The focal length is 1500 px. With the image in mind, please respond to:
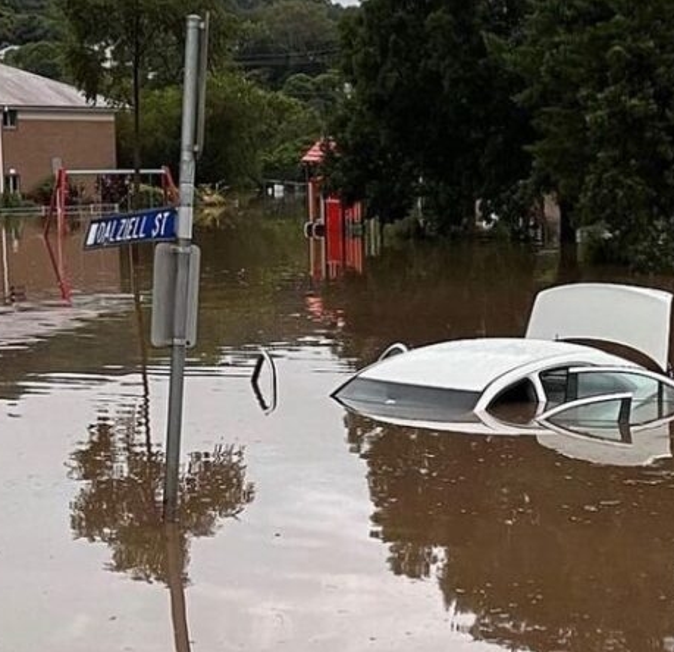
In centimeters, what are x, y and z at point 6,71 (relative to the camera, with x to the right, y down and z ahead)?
(-1561, -1204, 7188)

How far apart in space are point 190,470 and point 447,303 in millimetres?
13711

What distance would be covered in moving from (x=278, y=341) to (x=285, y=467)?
8.49 metres

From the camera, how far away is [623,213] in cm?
2844

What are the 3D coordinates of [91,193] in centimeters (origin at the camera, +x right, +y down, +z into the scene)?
(-1142, -619, 7058)

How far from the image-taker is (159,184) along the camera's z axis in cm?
7138

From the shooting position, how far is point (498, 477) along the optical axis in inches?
447

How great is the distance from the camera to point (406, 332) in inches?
830

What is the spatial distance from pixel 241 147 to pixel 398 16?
36.8 metres

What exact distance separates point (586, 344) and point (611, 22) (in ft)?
37.8

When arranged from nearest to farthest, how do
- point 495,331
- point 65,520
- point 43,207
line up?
point 65,520, point 495,331, point 43,207

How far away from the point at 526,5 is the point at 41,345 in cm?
1858

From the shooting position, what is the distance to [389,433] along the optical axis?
13.2 meters

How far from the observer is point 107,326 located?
22302 mm

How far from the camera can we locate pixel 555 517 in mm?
10122

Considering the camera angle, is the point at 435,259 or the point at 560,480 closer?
the point at 560,480

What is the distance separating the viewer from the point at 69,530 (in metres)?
9.76

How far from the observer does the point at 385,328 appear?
2169 centimetres

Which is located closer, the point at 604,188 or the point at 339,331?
the point at 339,331

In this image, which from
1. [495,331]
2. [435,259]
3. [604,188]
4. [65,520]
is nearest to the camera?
[65,520]

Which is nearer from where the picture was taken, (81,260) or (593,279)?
(593,279)

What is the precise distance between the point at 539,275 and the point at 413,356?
51.6ft

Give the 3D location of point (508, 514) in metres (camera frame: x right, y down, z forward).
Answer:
(1.18, 1.29, 10.21)
